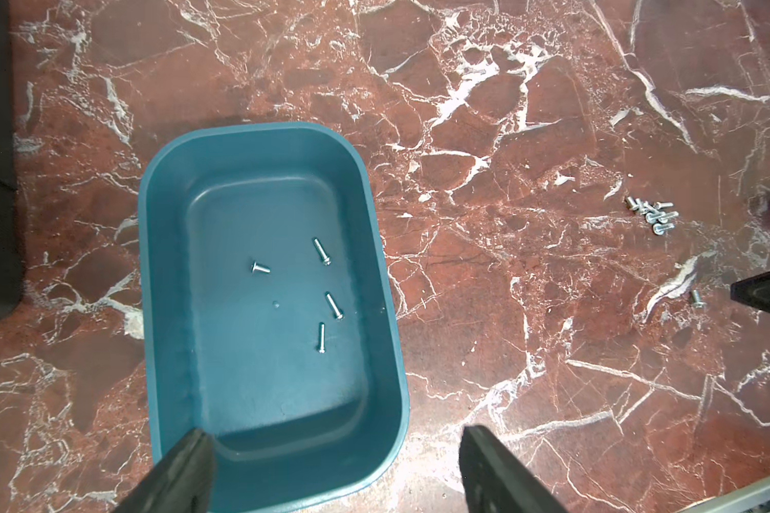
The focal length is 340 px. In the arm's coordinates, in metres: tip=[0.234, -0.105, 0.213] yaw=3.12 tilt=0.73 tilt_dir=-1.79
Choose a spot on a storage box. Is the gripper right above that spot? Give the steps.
Storage box: pixel (260, 381)
Going straight down, the gripper lands at: (295, 372)
Error right in the image ≈ -0.028 m
Error up in the image ≈ -0.006 m
Image right, in the arm's axes = (cos(yaw), sin(yaw)) = (cos(3.12), sin(3.12)) = (-1.000, 0.022)
Image up, in the arm's axes = (-sin(yaw), cos(yaw)) = (-0.022, -1.000)
Move = error right × image right + error up × image up = -0.028 × (-1.000, 0.022) + (-0.006) × (-0.022, -1.000) = (0.028, 0.005) m
New position = tip + move = (0.234, -0.105) + (0.028, 0.005) = (0.262, -0.100) m
Length of the move = √(0.028² + 0.005²) = 0.028 m
Lined up (within 0.02 m)? 0.028 ≥ 0.02, so no
